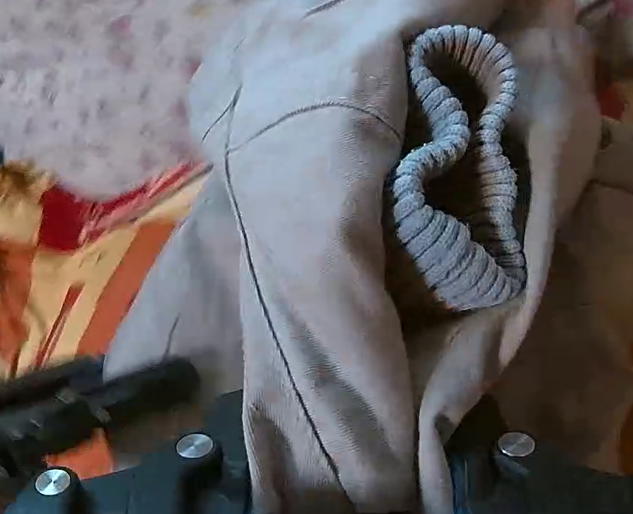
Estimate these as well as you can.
In camera coordinates, the surface at (582, 257) has a depth of 17 cm.
In camera coordinates, the surface at (20, 166) has a depth of 74 cm.
In camera coordinates, the surface at (400, 402) has a depth of 9 cm.
In camera coordinates, the surface at (235, 419) has a depth of 9 cm.
In camera coordinates, the surface at (85, 325) has a depth of 51 cm.
In camera coordinates, the surface at (172, 483) has a depth of 7 cm.
The surface at (379, 450) sits 8 cm from the camera.
